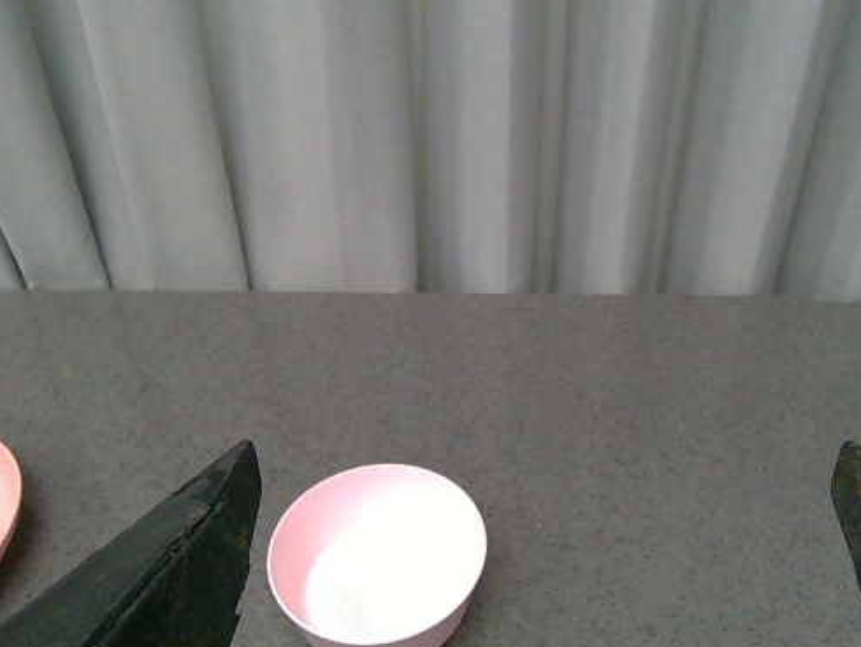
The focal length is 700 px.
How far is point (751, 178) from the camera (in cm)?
68.4
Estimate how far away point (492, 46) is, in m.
0.613
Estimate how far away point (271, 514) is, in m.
0.474
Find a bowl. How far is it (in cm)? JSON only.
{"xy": [378, 563], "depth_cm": 43.8}
